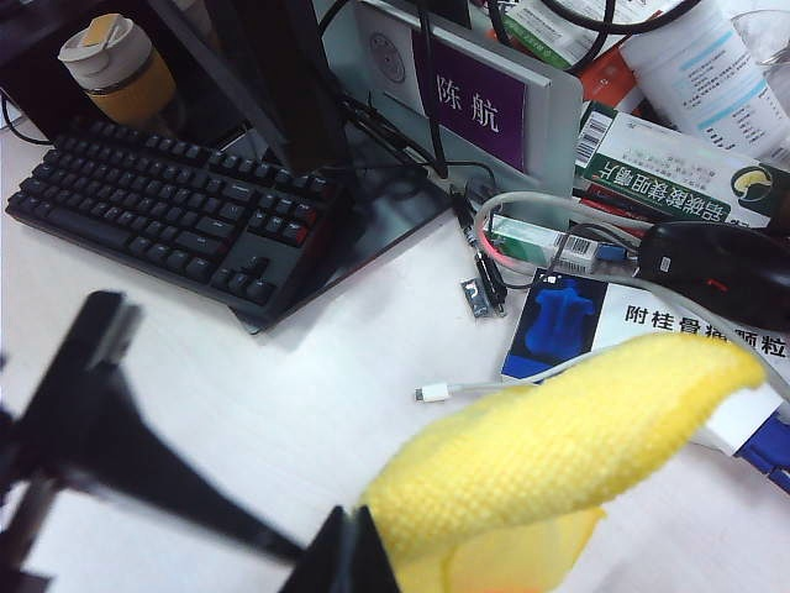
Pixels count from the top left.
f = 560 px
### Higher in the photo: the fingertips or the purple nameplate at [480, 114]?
the purple nameplate at [480, 114]

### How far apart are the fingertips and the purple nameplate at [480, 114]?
0.369 meters

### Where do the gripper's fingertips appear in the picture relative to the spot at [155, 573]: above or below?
above

